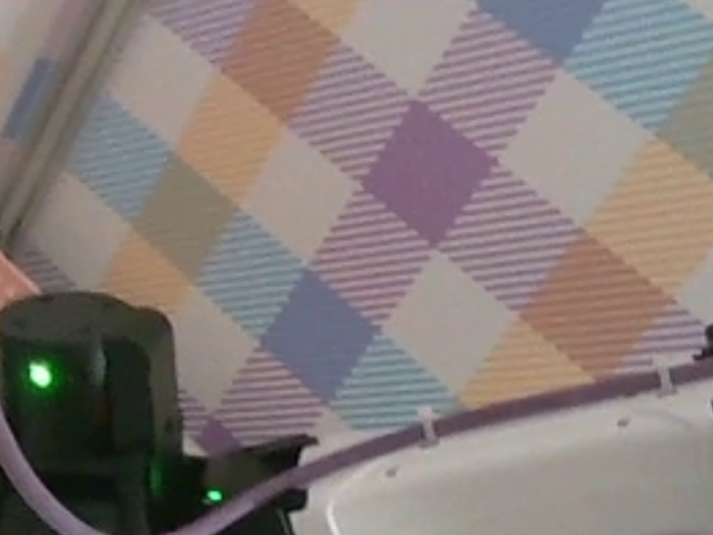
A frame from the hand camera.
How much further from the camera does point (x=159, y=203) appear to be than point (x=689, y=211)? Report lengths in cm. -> 22.0 cm
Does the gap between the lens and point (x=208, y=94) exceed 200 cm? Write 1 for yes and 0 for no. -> 0
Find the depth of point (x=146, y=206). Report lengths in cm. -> 101.9 cm
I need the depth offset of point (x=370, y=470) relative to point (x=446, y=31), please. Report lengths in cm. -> -43.3 cm
